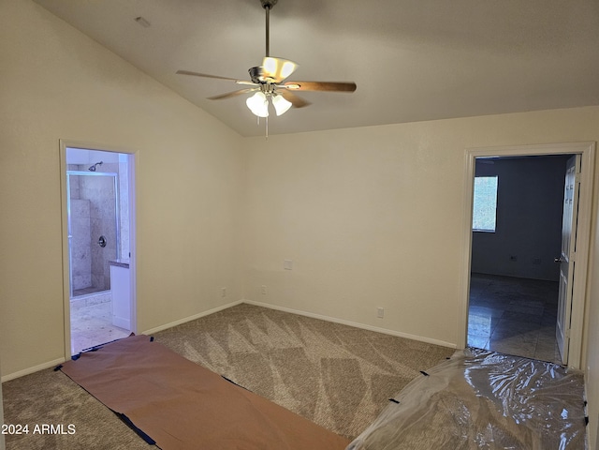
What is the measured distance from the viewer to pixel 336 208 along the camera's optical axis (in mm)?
4727

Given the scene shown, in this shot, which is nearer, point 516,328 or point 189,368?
point 189,368

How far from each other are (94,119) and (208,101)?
1295 millimetres

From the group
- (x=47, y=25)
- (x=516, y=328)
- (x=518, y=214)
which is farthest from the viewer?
(x=518, y=214)

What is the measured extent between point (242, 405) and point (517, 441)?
74.6 inches

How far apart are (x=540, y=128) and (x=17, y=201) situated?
463cm

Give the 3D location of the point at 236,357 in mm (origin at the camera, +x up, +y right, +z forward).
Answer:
(-1298, -619, 3783)

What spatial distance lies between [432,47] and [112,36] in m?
2.79

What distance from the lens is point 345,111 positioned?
4164 mm

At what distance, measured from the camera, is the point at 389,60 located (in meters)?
3.17

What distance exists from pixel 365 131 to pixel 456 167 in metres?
1.10

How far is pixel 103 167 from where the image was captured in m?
6.16

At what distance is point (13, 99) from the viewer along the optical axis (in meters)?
3.15

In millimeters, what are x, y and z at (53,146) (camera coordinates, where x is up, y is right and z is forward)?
(695, -2184, 3430)

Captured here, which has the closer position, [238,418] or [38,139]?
[238,418]

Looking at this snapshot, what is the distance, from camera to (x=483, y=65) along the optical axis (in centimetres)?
302

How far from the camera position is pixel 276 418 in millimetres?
2766

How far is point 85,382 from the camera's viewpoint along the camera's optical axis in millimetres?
3221

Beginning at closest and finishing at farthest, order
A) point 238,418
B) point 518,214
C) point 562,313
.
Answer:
point 238,418
point 562,313
point 518,214

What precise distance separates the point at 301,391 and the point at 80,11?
3.65 metres

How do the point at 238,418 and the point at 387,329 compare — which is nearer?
the point at 238,418

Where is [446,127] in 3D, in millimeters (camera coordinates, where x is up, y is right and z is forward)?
(997, 1517, 3971)

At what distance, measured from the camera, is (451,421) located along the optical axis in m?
2.69
